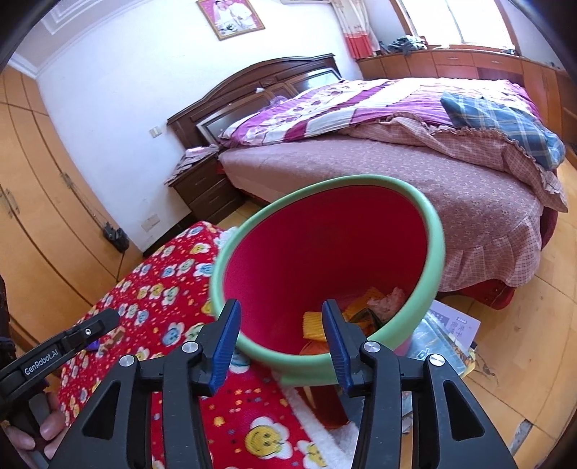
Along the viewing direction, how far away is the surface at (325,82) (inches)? Roughly 80.7 in.
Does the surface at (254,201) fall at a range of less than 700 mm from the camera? No
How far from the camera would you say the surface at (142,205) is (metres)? Looks like 1.701 m.
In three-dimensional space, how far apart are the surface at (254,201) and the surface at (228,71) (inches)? It comes to 54.2 in.
